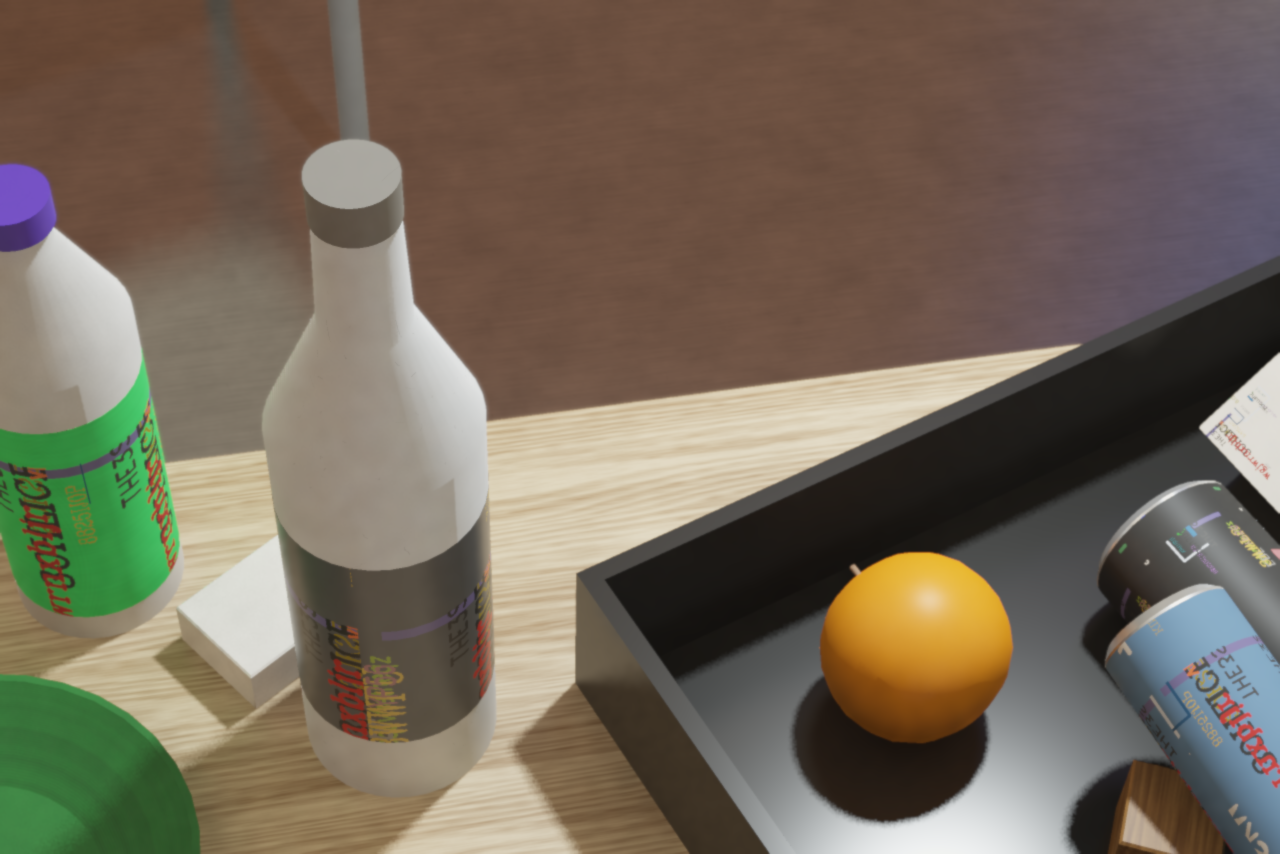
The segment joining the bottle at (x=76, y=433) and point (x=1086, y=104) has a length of 1.771 meters.
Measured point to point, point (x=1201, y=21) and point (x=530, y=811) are 1.863 meters apart.
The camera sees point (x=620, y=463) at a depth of 1.025 meters.
